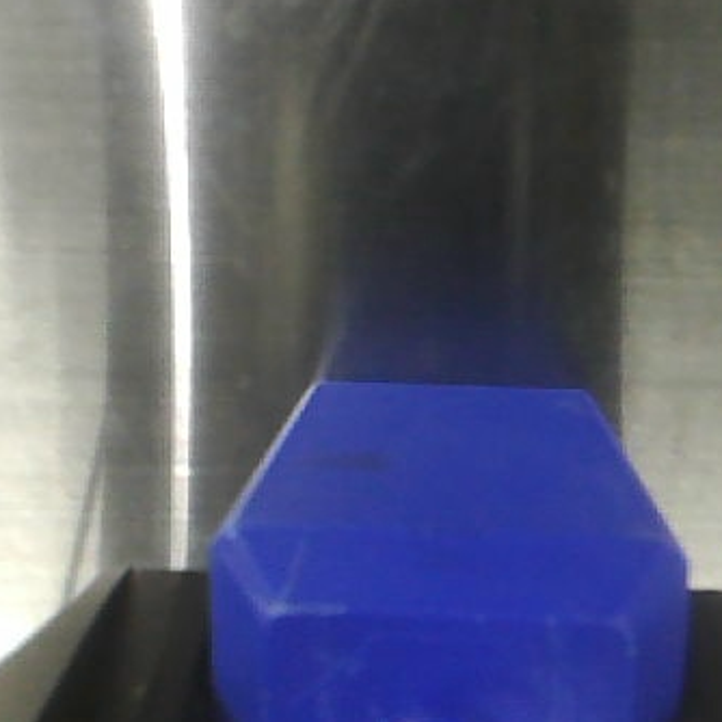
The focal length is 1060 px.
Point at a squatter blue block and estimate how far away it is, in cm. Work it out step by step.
Position in the image: (452, 599)
Opposite edges: (215, 658), (682, 674)
Size in the image = sqrt((682 - 215)**2 + (674 - 658)**2) = 467 px
Physical size ~ 4.2 cm
Distance from the camera = focal length * physical size / size in the image = 1060 * 4.2 / 467 = 9.5 cm
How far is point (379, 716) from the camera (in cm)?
9.3
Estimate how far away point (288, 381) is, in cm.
16.0
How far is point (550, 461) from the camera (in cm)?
12.5
